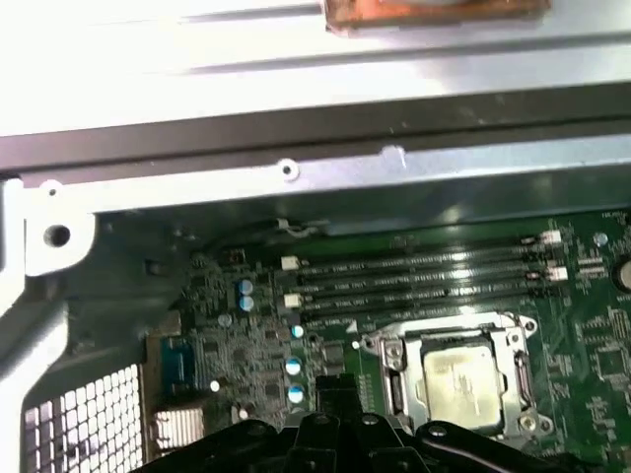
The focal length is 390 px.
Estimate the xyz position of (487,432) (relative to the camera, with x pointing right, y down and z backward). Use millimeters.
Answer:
(96, 106, -213)

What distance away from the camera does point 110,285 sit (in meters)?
0.116

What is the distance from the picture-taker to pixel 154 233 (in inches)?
5.61

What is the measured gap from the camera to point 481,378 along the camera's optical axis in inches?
8.47

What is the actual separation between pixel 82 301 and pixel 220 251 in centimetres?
12.8

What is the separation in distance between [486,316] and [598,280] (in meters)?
0.073

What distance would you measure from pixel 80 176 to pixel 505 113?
3.68 inches

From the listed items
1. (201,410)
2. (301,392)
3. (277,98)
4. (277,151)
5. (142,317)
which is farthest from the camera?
(277,98)

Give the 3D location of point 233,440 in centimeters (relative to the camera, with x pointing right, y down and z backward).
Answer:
(-2.1, 5.3, -10.3)

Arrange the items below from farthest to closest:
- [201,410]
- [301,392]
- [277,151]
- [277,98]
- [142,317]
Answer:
[277,98] → [301,392] → [201,410] → [142,317] → [277,151]

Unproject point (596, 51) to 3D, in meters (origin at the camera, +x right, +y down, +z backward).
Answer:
(0.199, -0.133, -0.272)

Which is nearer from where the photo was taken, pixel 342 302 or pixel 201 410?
pixel 201 410

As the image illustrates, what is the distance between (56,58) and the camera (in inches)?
10.39

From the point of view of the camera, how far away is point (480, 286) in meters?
0.228

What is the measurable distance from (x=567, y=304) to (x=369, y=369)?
0.124m

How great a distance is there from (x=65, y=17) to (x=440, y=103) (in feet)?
0.977

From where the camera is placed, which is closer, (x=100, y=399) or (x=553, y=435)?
(x=100, y=399)

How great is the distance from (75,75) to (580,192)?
0.311 metres

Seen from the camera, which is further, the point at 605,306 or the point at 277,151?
the point at 605,306

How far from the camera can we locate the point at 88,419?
142 millimetres

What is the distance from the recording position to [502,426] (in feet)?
0.701

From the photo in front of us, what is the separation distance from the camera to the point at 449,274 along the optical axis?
229 mm

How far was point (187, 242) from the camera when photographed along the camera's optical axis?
7.01 inches
